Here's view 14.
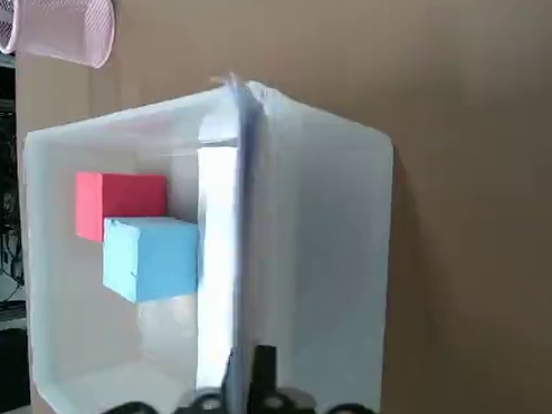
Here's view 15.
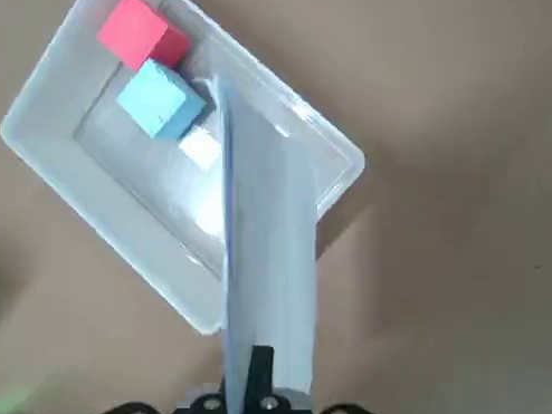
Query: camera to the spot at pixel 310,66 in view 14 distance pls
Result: ~28 cm.
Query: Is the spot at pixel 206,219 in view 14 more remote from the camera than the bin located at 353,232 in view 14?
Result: Yes.
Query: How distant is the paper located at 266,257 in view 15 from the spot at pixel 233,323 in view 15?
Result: ~4 cm.
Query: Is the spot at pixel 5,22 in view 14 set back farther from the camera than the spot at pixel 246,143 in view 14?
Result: Yes.
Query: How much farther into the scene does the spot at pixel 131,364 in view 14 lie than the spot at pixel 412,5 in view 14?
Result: ~21 cm.
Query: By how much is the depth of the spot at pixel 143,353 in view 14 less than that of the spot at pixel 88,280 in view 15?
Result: 13 cm.
